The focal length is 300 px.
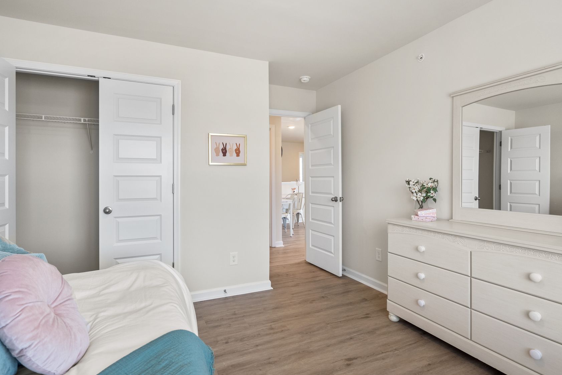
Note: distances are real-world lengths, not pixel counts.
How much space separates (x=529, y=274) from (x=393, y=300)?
3.74 feet

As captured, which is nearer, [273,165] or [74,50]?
[74,50]

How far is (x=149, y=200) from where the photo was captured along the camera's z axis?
9.56 feet

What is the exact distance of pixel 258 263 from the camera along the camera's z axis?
3.46 m

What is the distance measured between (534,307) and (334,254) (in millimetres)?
2266

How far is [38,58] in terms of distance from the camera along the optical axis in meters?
2.54

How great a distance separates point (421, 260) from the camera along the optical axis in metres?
2.39

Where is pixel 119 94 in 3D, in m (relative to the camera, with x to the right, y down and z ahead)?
(-1.53, -0.89, 2.77)

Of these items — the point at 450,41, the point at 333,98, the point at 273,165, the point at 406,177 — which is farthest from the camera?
the point at 273,165

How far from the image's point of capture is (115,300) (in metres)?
1.35

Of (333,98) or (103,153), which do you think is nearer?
(103,153)

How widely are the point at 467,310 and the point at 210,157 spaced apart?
2.59 metres

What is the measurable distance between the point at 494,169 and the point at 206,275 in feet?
9.25

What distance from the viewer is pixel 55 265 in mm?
3029

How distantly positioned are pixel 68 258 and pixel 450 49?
422 cm

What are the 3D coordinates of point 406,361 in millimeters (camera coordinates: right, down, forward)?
(868, 1204, 2092)

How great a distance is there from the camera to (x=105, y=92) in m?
2.71

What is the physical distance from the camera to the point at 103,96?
2.71m

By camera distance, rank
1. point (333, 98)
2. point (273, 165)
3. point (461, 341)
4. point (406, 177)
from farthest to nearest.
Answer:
1. point (273, 165)
2. point (333, 98)
3. point (406, 177)
4. point (461, 341)

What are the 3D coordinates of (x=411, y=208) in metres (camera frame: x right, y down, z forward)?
(1.31, 0.21, 3.01)

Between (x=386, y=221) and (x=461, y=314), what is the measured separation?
989mm

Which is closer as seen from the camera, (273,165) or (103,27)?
(103,27)

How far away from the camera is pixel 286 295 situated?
3.26m
